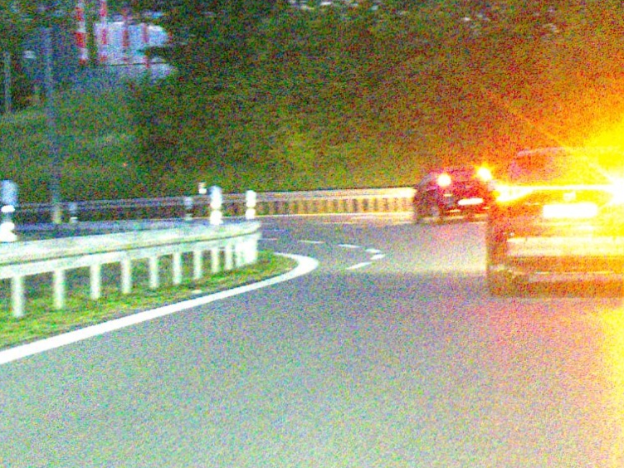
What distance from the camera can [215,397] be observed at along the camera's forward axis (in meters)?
17.3

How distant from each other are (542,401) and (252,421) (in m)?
2.03

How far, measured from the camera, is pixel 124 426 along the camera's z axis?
1537 centimetres

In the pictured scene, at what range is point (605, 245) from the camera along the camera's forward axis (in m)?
29.1

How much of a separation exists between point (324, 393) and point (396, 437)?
2790mm

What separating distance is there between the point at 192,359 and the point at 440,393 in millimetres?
3650

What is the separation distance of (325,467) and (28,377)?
5.93 m

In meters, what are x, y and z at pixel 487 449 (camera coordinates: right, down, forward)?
(0.87, 1.06, 14.15)

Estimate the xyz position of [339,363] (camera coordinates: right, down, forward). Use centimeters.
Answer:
(19, 89, 1976)

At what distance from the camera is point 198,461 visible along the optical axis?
44.4 feet

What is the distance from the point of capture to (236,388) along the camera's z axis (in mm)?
17909

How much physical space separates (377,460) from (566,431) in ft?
5.69

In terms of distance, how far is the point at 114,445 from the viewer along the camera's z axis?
14.4 metres

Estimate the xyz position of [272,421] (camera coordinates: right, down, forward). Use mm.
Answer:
(-217, 1020, 15535)

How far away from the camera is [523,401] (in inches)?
662

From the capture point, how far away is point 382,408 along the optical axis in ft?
53.7

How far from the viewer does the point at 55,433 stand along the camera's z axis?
49.2ft
